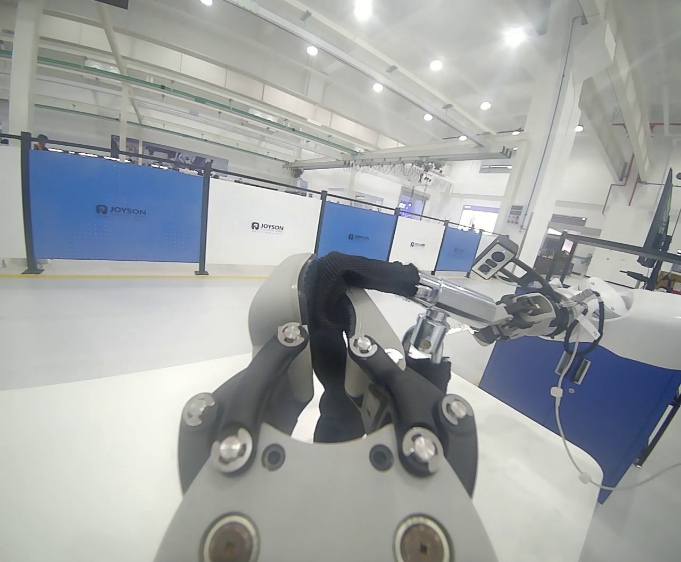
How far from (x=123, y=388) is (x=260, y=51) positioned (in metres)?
6.03

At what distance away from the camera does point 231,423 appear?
0.216ft

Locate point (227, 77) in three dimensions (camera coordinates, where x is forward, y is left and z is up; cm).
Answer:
(499.2, 210.3, 415.7)

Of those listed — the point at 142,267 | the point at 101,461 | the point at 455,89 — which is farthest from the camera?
the point at 455,89

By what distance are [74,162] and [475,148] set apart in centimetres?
649.8

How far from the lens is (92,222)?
7.319 feet

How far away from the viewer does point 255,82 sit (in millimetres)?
5262

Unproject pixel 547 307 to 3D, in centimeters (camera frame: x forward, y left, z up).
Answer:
(32.8, -29.1, -3.5)

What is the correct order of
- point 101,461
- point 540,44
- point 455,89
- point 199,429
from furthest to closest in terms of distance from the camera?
point 455,89
point 540,44
point 101,461
point 199,429

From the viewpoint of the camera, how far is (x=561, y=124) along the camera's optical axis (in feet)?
12.72

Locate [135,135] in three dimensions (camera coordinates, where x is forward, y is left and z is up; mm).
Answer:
(4927, 3984, 2957)

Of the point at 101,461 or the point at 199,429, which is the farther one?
the point at 101,461

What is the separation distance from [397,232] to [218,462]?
4.32m

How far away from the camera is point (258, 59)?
451.5 cm

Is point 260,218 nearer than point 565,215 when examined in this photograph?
Yes

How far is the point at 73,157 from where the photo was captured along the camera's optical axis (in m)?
2.00

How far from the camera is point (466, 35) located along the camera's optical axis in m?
3.66

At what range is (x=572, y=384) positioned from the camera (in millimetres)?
959

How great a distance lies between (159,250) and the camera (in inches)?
103.28

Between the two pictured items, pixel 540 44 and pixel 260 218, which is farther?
pixel 540 44

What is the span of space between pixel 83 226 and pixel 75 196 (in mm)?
271

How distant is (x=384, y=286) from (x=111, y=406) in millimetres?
481

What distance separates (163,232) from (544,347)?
10.348 ft
